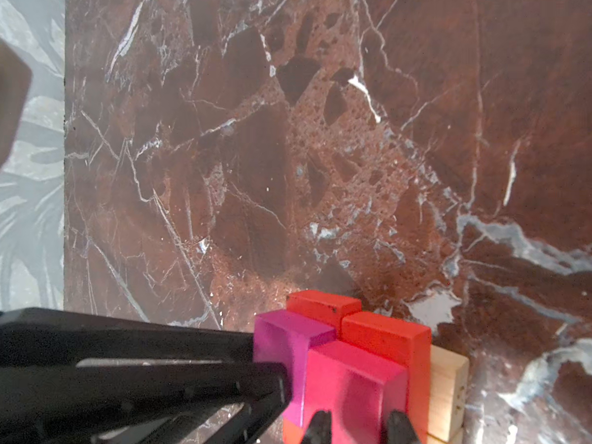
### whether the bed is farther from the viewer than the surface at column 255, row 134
No bed in view, so I can't say.

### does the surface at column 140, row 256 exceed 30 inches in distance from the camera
No

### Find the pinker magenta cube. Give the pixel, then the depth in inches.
column 355, row 378, 3.7 inches

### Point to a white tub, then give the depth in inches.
The camera can't see the white tub from here.

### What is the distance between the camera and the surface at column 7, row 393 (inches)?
3.2 inches

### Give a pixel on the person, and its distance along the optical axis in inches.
No person in view, so I can't say.

